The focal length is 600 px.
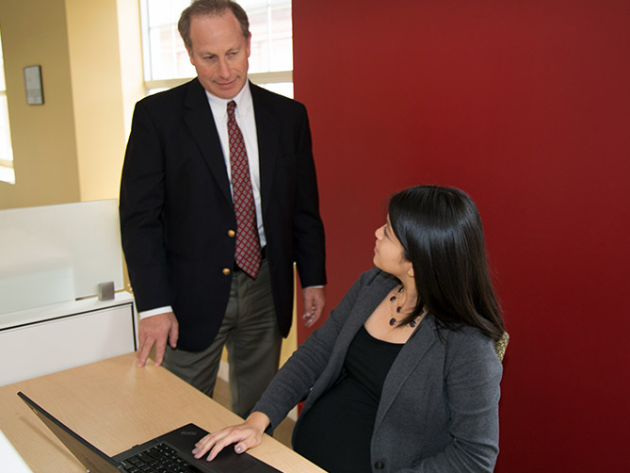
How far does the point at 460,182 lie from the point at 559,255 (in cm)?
42

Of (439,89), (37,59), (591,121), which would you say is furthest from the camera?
(37,59)

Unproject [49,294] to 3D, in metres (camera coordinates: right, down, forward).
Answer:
(-0.81, 0.18, 1.80)

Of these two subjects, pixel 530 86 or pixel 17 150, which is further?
pixel 17 150

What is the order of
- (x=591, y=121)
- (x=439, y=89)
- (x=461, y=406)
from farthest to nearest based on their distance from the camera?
(x=439, y=89), (x=591, y=121), (x=461, y=406)

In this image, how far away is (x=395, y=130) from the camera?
7.40 feet

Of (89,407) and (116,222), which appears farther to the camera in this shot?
(116,222)

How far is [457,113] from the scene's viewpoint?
204 centimetres

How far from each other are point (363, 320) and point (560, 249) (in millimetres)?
712

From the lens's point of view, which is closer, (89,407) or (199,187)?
(89,407)

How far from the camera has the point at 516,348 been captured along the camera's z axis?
6.62 feet

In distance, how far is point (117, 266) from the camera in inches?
75.1

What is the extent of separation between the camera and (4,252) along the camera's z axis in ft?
5.64

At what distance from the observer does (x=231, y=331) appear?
2.04 meters

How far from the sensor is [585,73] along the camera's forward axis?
1.72m

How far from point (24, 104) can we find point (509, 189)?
13.7 feet

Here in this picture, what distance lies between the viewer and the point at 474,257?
136cm

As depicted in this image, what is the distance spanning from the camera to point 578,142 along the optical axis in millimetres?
1763

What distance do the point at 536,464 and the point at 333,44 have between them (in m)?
1.75

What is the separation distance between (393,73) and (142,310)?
1244mm

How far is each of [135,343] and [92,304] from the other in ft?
0.58

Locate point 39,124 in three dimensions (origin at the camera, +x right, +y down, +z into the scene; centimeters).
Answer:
(-214, -87, 459)

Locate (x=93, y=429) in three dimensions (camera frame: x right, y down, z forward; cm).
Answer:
(-50, 44, 134)
